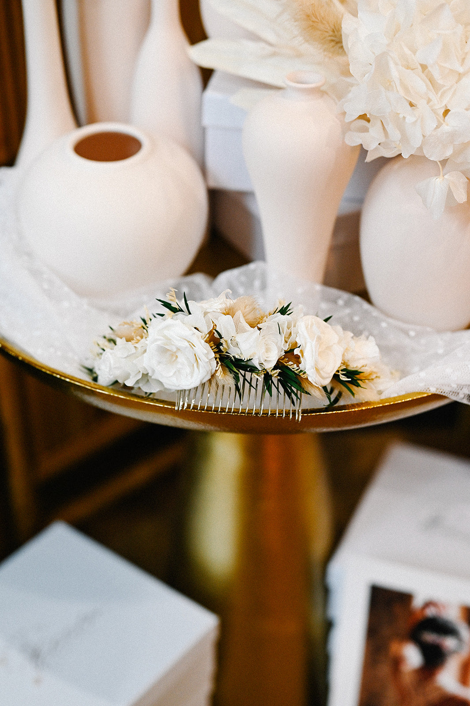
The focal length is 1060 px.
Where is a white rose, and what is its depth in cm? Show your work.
Pixel: (177, 355)
Endpoints: (149, 324), (202, 382)
Size in pixels = √((202 - 149)² + (382 - 324)²) = 79 px
Real size ≈ 4.6 cm
Distance = focal length × real size / size in pixels = 1060 × 4.6 / 79 = 61.7 cm
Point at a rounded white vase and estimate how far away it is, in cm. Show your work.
Pixel: (298, 173)
Endpoints: (296, 71), (299, 276)
Size in pixels = √((299 - 296)² + (276 - 71)²) = 205 px
Real size ≈ 13.1 cm
Distance = focal length × real size / size in pixels = 1060 × 13.1 / 205 = 67.7 cm
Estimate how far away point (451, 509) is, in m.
1.001
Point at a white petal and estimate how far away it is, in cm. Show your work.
Pixel: (434, 194)
Endpoints: (431, 176), (436, 219)
Size in pixels = √((436 - 431)² + (219 - 176)²) = 43 px
Real size ≈ 2.6 cm
Distance = focal length × real size / size in pixels = 1060 × 2.6 / 43 = 64.1 cm
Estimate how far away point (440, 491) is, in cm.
102.6
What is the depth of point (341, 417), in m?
0.637
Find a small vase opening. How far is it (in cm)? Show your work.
Pixel: (107, 146)
Endpoints: (73, 148), (141, 144)
Size in pixels = √((141 - 73)² + (148 - 144)²) = 68 px
Real size ≈ 4.9 cm
Distance = focal length × real size / size in pixels = 1060 × 4.9 / 68 = 76.4 cm
